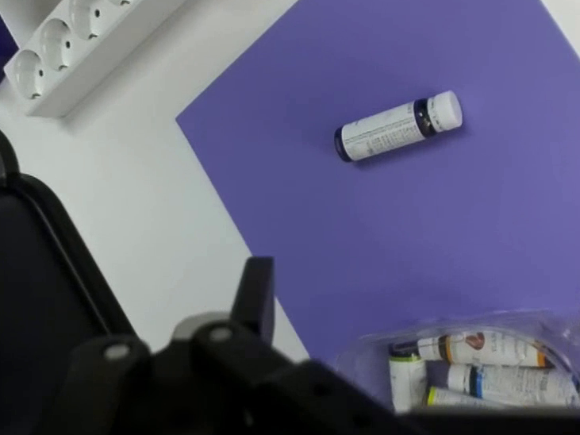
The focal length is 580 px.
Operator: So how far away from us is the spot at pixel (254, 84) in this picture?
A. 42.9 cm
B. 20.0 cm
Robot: A
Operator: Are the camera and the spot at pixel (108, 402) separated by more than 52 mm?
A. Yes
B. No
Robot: A
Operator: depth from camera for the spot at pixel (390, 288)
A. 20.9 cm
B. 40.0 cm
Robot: B
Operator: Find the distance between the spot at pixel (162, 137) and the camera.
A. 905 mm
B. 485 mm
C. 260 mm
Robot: B
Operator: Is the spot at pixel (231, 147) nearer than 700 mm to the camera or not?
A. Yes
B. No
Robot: A
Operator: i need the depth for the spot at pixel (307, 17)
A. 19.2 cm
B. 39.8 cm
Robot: B
